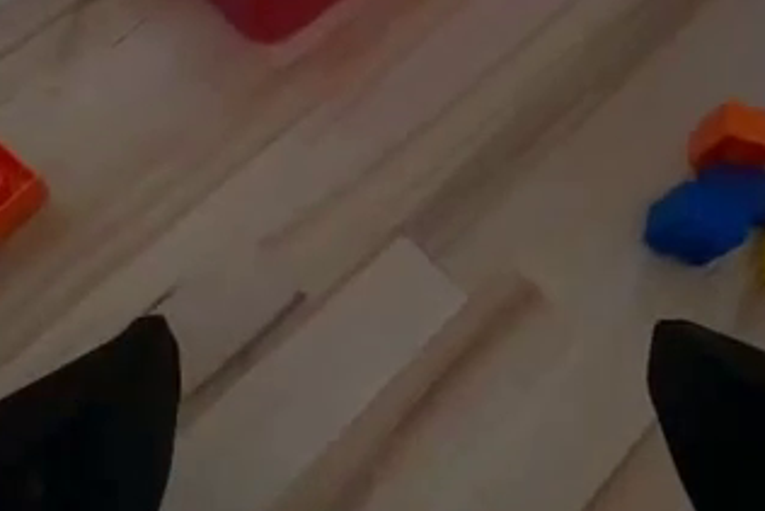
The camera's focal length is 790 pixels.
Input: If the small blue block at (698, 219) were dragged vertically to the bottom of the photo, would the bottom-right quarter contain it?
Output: Yes.
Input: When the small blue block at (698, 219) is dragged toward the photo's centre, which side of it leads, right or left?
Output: Left.
